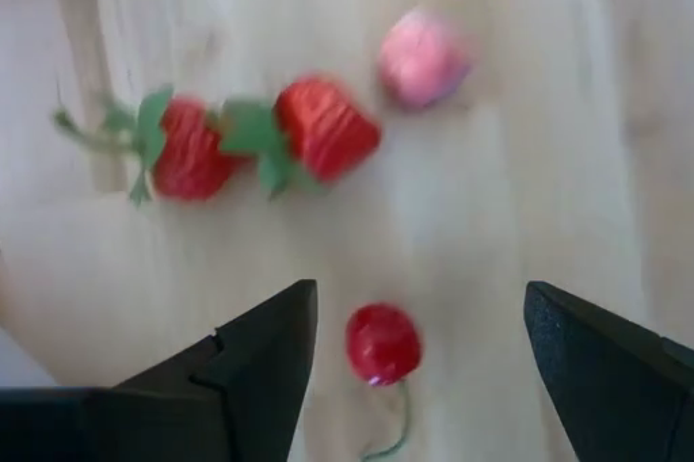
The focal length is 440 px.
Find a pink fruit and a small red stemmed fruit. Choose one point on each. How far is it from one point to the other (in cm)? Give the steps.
Pink fruit: pixel (423, 57), depth: about 13.9 cm
Small red stemmed fruit: pixel (382, 343), depth: about 14.4 cm
Gap in the image plane: about 9.3 cm
Depth gap = 14.4 - 13.9 = 0.5 cm
Distance = sqrt(gap in the image plane^2 + depth gap^2) = sqrt(9.3^2 + 0.5^2) = 9.3 cm
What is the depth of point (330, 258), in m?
0.15
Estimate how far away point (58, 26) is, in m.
0.14
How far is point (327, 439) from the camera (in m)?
0.16
